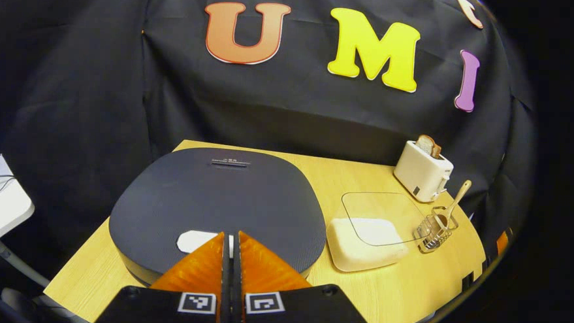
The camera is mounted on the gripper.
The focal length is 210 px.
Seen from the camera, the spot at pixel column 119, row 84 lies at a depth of 542 millimetres.
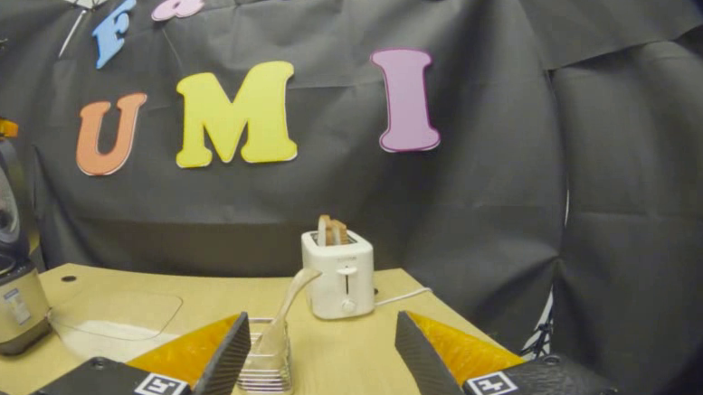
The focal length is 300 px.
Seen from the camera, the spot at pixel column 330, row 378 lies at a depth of 340 millimetres.
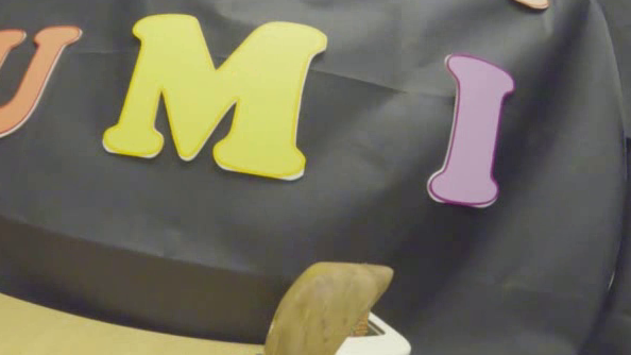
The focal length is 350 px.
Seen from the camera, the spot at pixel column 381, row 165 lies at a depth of 577 millimetres.
